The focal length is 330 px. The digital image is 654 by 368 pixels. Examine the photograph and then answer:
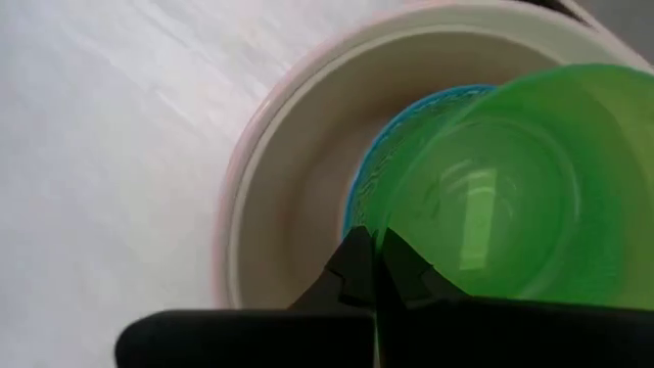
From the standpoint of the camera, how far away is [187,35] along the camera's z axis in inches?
8.59

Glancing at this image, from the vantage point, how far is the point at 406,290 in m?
0.065

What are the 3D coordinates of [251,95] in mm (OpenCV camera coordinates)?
(-49, -58, 214)

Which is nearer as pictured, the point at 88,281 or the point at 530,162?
the point at 530,162

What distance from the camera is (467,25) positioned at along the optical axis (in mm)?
137

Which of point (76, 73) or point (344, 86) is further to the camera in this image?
point (76, 73)

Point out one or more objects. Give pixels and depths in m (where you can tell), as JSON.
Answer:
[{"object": "grey-beige bowl", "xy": [296, 175], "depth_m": 0.166}, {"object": "light blue bowl", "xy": [370, 168]}, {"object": "bright green bowl", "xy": [511, 194], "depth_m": 0.133}]

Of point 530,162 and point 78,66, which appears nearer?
point 530,162

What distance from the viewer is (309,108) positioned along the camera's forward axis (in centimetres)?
14.1

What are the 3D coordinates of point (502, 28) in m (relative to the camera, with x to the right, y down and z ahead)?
(0.072, -0.065, 0.135)

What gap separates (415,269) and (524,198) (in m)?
0.087

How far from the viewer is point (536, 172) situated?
0.133m

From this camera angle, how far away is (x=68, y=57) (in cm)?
21.4

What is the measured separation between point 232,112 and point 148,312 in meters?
0.132

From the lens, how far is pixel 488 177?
0.132m

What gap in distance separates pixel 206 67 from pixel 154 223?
10.5 centimetres

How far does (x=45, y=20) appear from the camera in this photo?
0.708 feet

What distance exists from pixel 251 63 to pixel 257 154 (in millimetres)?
113
